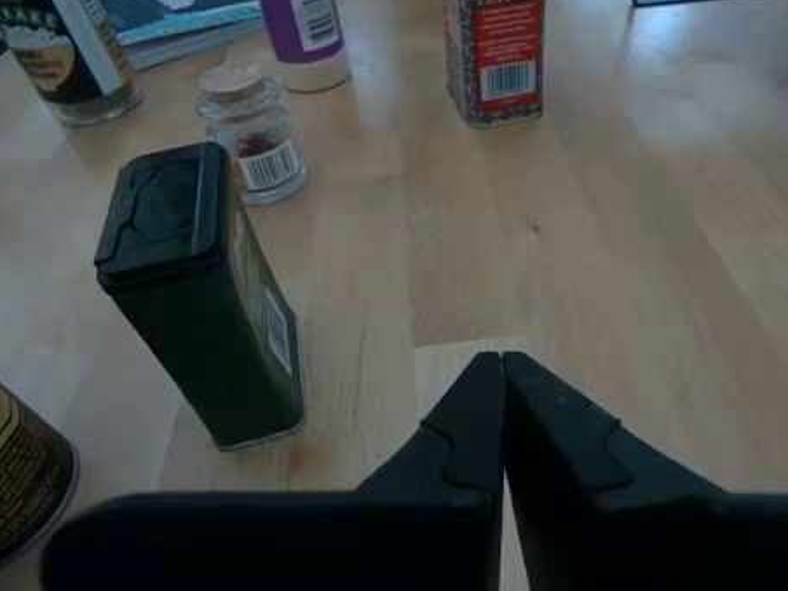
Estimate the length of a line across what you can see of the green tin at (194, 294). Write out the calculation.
Physical span: about 9.8 cm
Edges: (138, 156), (255, 442)
Span in pixels = sqrt((255 - 138)^2 + (442 - 156)^2) = 309 px
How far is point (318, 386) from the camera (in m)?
0.207
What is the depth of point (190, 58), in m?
0.431
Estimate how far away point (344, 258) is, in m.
0.255
